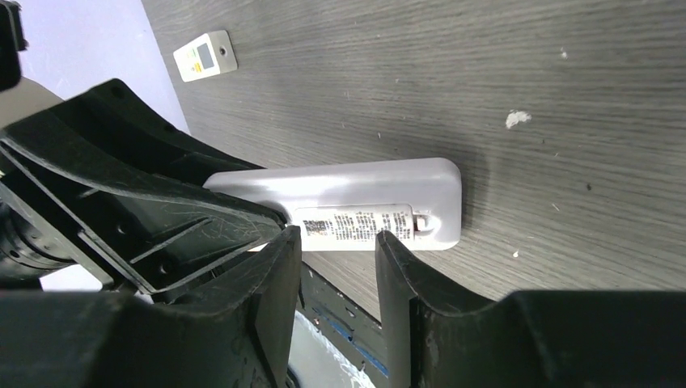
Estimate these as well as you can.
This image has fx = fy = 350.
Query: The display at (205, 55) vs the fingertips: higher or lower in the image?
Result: higher
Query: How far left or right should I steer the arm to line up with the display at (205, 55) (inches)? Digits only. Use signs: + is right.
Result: -5.1
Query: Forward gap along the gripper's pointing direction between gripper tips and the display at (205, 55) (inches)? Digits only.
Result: 9.0
